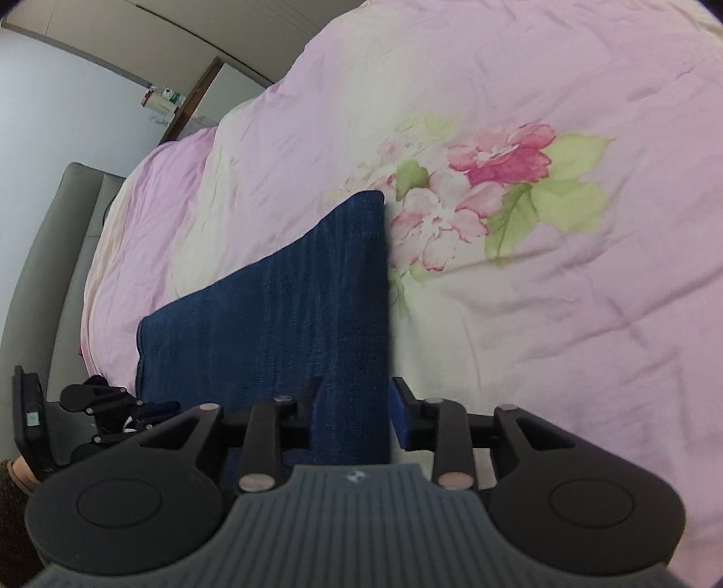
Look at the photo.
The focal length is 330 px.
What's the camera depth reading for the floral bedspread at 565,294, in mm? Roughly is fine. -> About 145 millimetres.
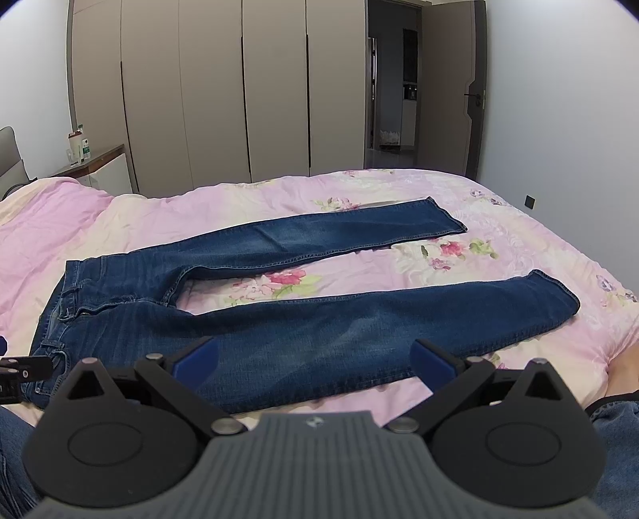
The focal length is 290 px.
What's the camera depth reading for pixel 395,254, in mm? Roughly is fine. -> About 643 millimetres.
